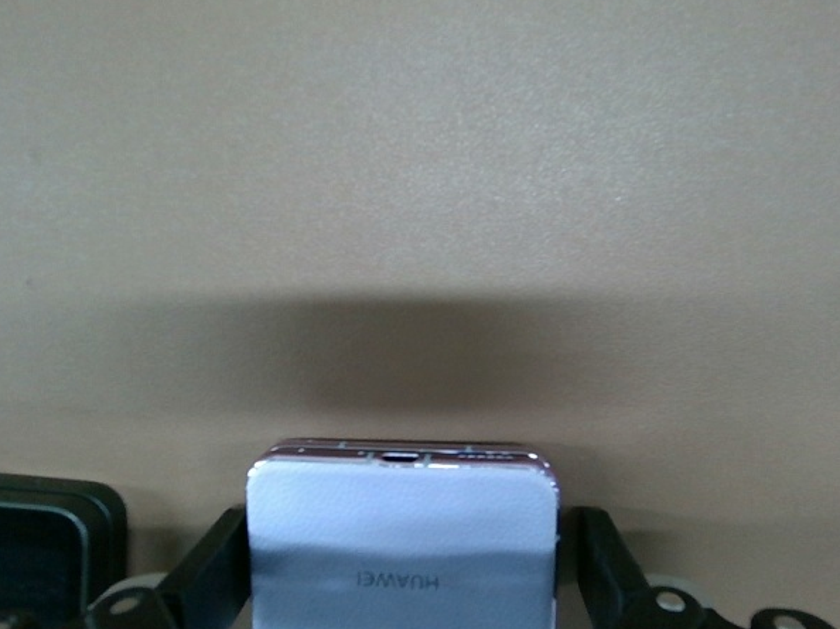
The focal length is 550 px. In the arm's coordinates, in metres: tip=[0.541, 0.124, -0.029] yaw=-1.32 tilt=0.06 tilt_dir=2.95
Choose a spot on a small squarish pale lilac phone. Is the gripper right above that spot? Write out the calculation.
Small squarish pale lilac phone: pixel (403, 550)
Spot straight below the gripper: (418, 522)
Gap right in the image ≈ -0.001 m
Gap up in the image ≈ 0.014 m (measured parallel to the ground, though from here the point appears below the landing spot)
Image right, in the arm's axes = (cos(yaw), sin(yaw)) = (cos(-1.32), sin(-1.32)) = (0.248, -0.969)
Image up, in the arm's axes = (-sin(yaw), cos(yaw)) = (0.969, 0.248)
Move = gap right · image right + gap up · image up = -0.001 · (0.248, -0.969) + 0.014 · (0.969, 0.248) = (0.013, 0.004) m
Goal = tip + move = (0.541, 0.124) + (0.013, 0.004) = (0.554, 0.128) m
Distance to move = √(0.013² + 0.004²) = 0.014 m
Lined up (within 0.02 m)? 0.014 < 0.02, so yes
